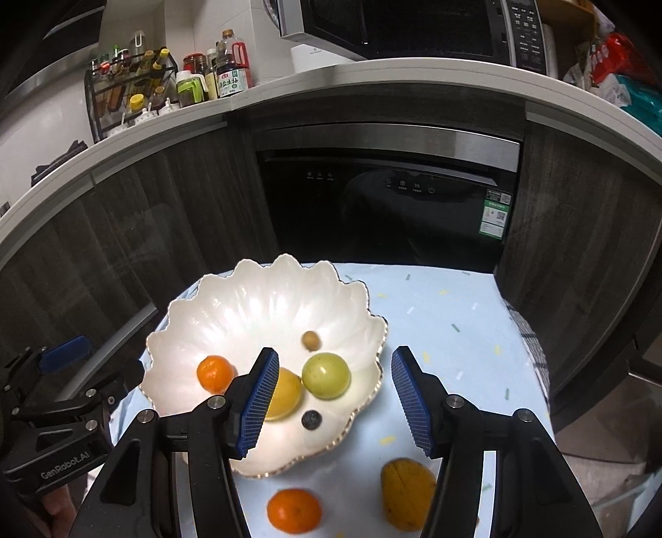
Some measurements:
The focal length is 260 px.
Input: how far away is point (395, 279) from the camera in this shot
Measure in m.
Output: 0.388 metres
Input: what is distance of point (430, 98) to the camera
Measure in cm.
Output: 29.6 centimetres
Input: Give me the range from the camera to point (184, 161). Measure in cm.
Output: 45.7 centimetres
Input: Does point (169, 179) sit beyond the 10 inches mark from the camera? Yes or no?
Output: yes
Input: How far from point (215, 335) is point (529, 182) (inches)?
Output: 20.5 inches
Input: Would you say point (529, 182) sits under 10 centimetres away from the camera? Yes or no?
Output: no
